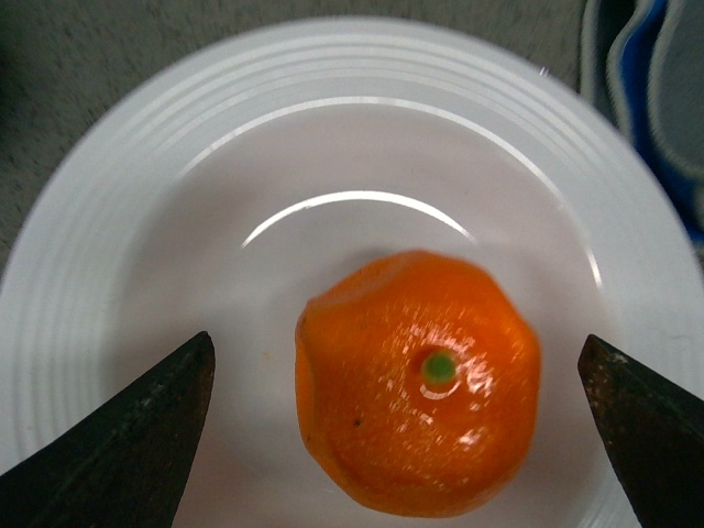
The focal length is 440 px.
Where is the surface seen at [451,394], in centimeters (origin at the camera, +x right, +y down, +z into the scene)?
(2.3, 2.8, 10.0)

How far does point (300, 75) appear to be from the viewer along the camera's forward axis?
150 mm

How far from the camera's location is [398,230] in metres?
0.171

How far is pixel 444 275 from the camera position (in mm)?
113

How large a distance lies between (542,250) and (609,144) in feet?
0.145

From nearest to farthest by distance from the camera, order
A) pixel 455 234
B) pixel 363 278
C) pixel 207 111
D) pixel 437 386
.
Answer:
pixel 437 386 < pixel 363 278 < pixel 207 111 < pixel 455 234

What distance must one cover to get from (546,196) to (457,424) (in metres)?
0.094

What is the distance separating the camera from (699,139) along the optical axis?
183mm

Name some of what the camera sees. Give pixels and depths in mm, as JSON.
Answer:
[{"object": "orange", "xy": [418, 385], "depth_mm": 100}]

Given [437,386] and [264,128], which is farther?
[264,128]

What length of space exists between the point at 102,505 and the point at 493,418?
0.078m

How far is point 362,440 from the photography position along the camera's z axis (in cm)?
10.1

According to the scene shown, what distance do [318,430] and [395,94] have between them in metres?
0.115

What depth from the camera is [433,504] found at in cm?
10.2

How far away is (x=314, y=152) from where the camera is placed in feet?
0.518

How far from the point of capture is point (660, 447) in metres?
0.078

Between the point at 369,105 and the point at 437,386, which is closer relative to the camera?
the point at 437,386

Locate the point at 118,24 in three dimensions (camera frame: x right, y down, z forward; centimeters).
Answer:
(-9.9, -10.5, 18.6)
